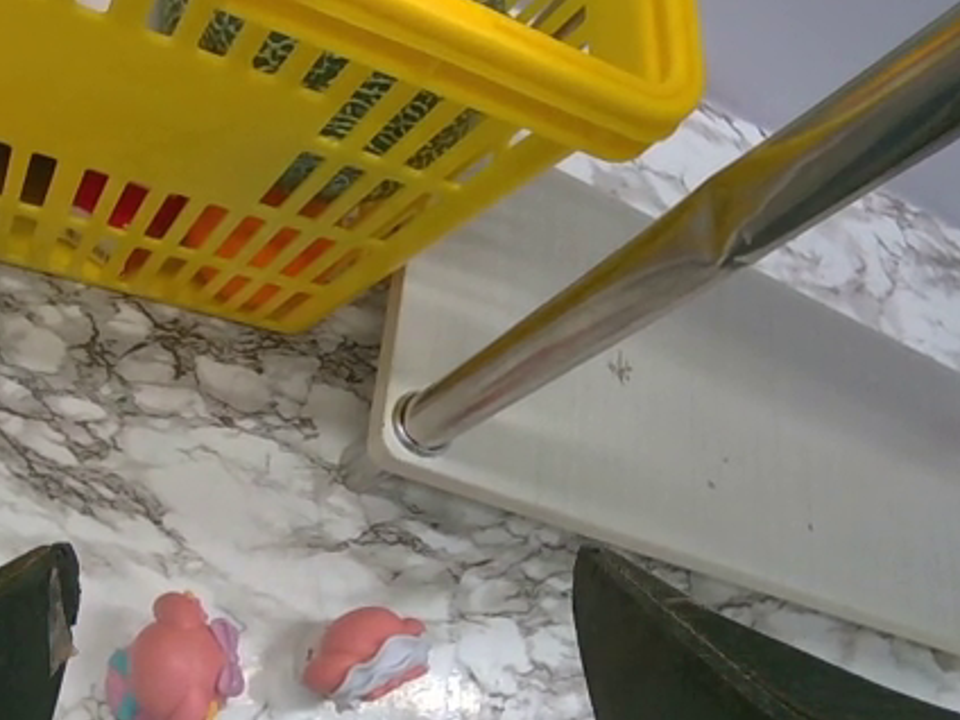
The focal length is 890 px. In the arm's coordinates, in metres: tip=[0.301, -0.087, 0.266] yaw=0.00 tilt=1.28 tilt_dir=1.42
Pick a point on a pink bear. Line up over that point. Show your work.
Pink bear: pixel (168, 684)
Where the gripper would land: (66, 706)
Offset right in the image ≈ 0.027 m
Offset up in the image ≈ 0.005 m
Image right, in the arm's axes = (cos(yaw), sin(yaw)) = (cos(0.00), sin(0.00)) = (1.000, 0.000)
Image up, in the arm's axes = (-sin(yaw), cos(yaw)) = (0.000, 1.000)
Move = offset right × image right + offset up × image up = 0.027 × (1.000, 0.000) + 0.005 × (0.000, 1.000) = (0.027, 0.005) m
Goal = tip + move = (0.301, -0.087) + (0.027, 0.005) = (0.328, -0.082) m
Distance to move = √(0.027² + 0.005²) = 0.027 m
Lined up to begin with (within 0.02 m)? 0.027 ≥ 0.02, so no
